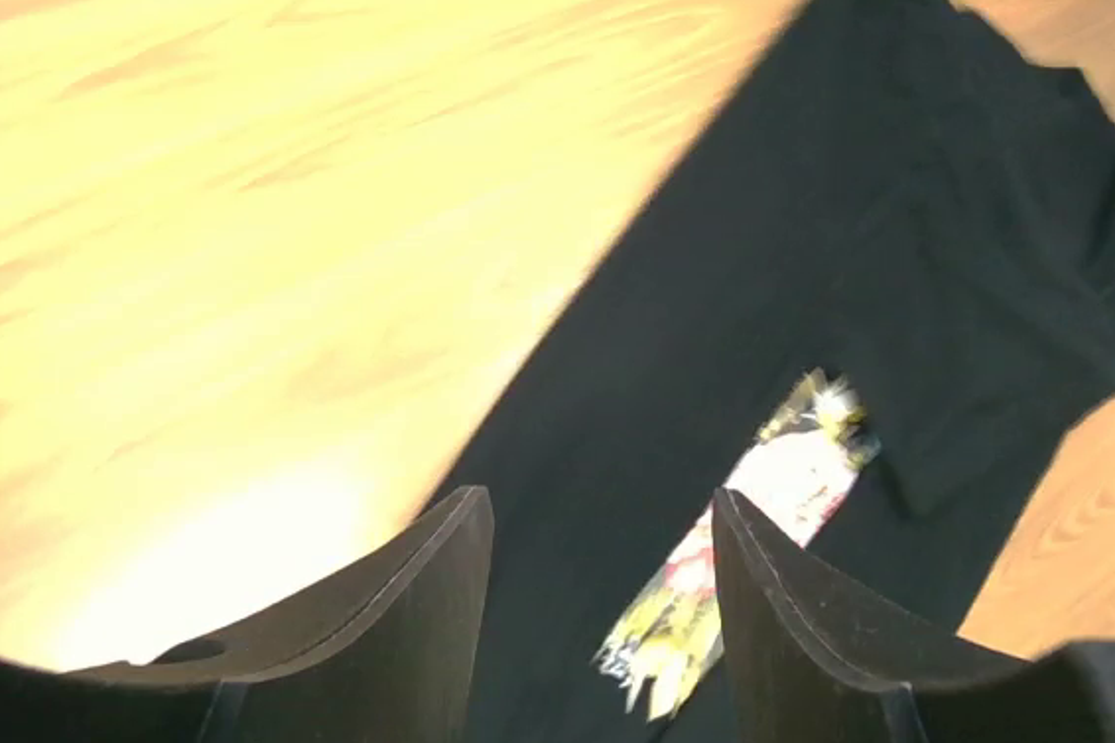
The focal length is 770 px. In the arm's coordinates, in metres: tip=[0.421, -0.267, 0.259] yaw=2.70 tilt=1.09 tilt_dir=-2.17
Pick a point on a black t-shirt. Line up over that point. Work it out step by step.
Black t-shirt: pixel (922, 241)
Spot straight below the gripper: (480, 538)
Error right in the picture ≈ 0.260 m
Error up in the picture ≈ 0.178 m
Picture right, in the arm's axes = (cos(yaw), sin(yaw)) = (cos(2.70), sin(2.70)) = (-0.904, 0.427)
Picture up, in the arm's axes = (-sin(yaw), cos(yaw)) = (-0.427, -0.904)
Move = error right * picture right + error up * picture up = 0.260 * (-0.904, 0.427) + 0.178 * (-0.427, -0.904) = (-0.311, -0.050) m
Goal = tip + move = (0.421, -0.267) + (-0.311, -0.050) = (0.110, -0.317) m
Distance to move = sqrt((-0.311)^2 + (-0.050)^2) = 0.315 m
Lined up to begin with (within 0.02 m)? 0.315 >= 0.02, so no
